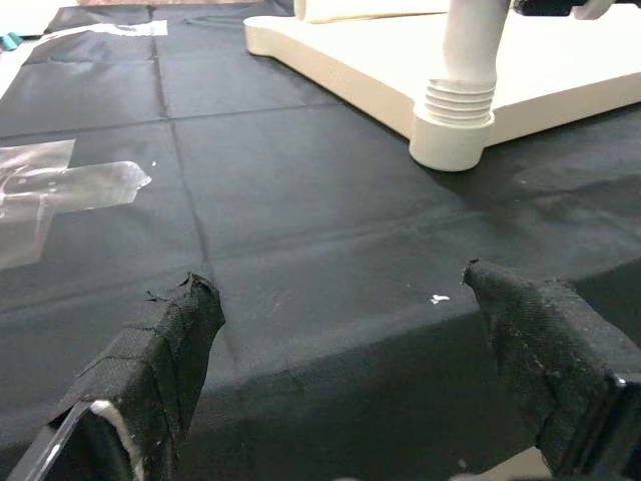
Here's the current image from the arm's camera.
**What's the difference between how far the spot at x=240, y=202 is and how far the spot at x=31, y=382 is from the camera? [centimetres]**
Around 10 centimeters.

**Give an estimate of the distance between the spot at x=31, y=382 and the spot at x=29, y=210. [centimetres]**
Around 13 centimeters.

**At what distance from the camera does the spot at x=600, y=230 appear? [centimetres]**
Around 24 centimeters.

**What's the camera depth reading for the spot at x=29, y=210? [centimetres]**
Around 24 centimeters.

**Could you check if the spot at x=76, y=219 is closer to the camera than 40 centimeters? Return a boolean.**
True

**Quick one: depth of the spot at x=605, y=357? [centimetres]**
Around 6 centimeters.

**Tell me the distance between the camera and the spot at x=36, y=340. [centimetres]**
Around 17 centimeters.

